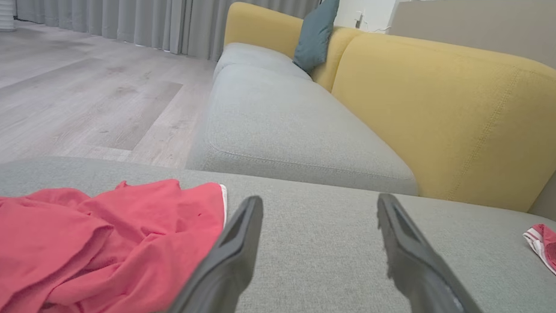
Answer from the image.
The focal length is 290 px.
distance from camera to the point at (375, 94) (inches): 44.7
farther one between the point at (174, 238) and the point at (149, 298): point at (174, 238)
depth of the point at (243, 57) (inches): 71.9
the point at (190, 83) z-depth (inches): 95.0
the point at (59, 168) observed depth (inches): 16.0
